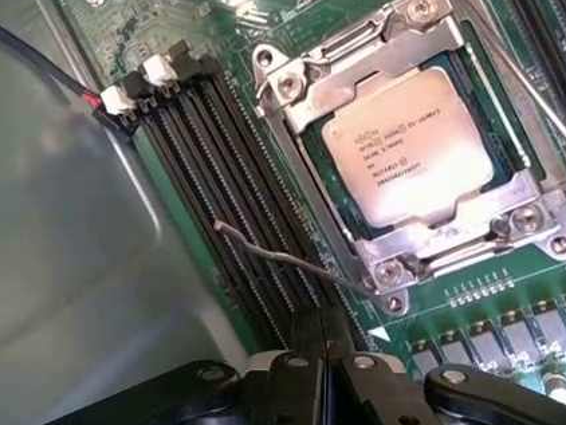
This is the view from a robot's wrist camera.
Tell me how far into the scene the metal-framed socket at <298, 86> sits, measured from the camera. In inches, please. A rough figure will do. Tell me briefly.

I'd estimate 7 inches.

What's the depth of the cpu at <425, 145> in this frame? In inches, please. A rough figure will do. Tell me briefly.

Around 6 inches.

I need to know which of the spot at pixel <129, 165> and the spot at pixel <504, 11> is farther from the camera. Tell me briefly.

The farther one is the spot at pixel <129, 165>.

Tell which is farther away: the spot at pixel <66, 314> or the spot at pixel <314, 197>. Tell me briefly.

The spot at pixel <314, 197>, by depth.

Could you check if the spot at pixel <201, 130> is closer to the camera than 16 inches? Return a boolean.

true

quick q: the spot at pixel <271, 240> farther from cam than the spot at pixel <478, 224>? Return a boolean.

true

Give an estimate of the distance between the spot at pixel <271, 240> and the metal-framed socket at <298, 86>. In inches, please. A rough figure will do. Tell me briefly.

Straight line: 2 inches.

